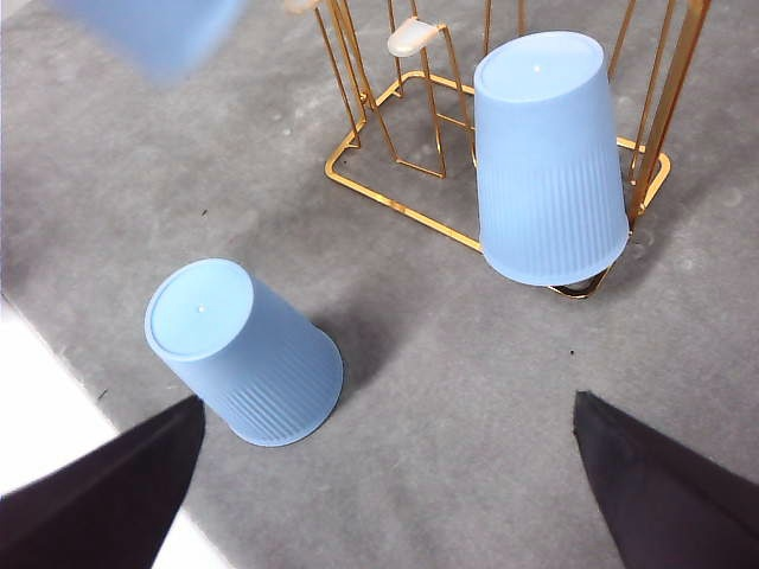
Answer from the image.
**How far must the jaws travel forward to reach the level of the standing cup near (243,352) (mm)? A rough figure will do.**
122 mm

**Does the standing cup near (243,352) lie on the left-hand or right-hand side of the gripper?**
left

